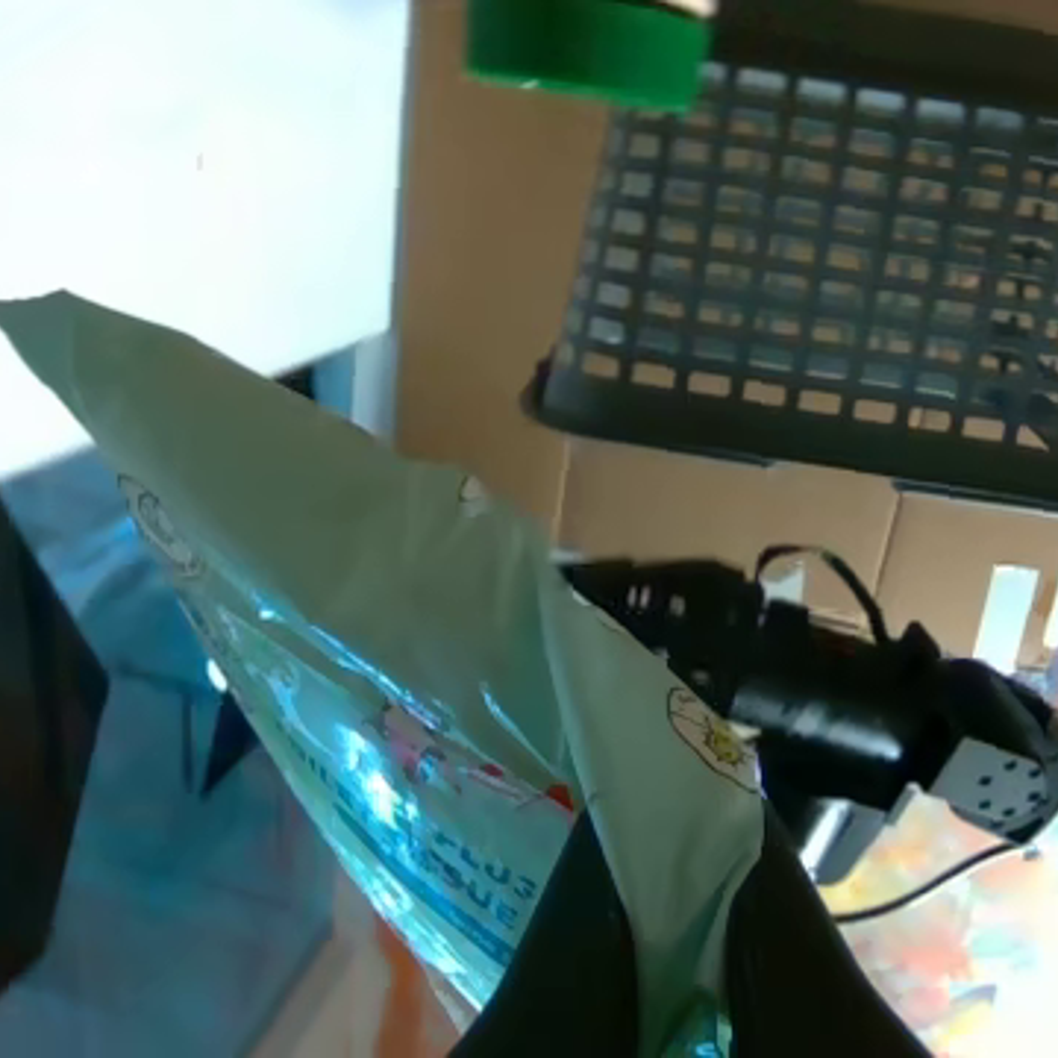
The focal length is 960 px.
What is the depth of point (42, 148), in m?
0.56
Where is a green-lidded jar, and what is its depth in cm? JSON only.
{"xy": [603, 48], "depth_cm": 23.7}
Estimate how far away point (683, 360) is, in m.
0.61
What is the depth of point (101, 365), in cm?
11.1
